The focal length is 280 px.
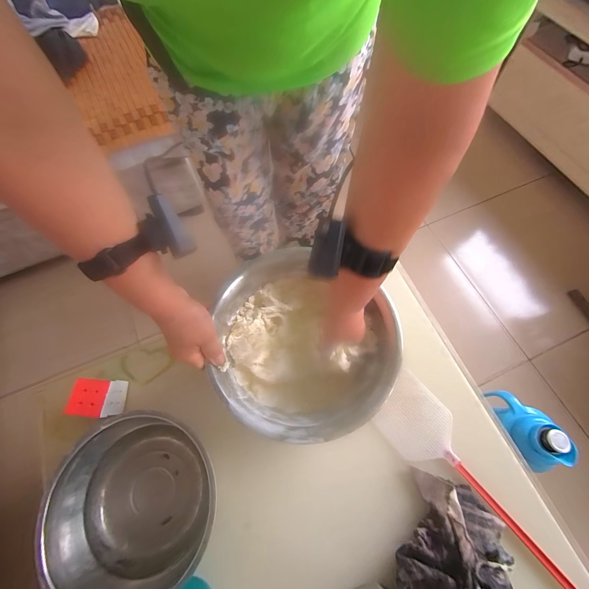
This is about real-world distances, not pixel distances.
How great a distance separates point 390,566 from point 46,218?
585mm

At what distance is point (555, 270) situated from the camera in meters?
1.086

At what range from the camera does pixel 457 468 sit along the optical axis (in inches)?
16.84

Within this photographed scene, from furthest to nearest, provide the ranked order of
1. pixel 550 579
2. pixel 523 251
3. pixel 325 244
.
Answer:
pixel 523 251 → pixel 550 579 → pixel 325 244

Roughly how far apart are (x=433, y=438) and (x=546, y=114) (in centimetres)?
137.5

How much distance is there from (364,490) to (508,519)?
20.3cm

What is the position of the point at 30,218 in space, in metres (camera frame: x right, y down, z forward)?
(-0.225, -0.065, 0.237)

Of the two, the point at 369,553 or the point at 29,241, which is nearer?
the point at 369,553

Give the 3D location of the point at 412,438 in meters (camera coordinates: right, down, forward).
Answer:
(0.189, 0.232, 0.446)

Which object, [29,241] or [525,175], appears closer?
[29,241]

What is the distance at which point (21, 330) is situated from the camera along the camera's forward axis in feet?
3.068

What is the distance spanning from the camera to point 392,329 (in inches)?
16.34

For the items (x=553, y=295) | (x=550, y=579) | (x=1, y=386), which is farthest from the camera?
(x=553, y=295)

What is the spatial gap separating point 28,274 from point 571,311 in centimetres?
191.9

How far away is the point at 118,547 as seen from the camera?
0.391 metres

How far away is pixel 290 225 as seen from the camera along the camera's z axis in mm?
818

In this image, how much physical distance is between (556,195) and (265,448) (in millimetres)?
1452

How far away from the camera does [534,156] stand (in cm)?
117.5

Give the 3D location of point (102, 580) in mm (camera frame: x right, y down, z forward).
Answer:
(-246, 366, 356)

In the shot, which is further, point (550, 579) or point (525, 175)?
point (525, 175)

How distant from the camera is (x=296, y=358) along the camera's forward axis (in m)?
0.435

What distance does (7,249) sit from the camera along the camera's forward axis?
0.886 m

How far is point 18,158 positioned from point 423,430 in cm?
58.5
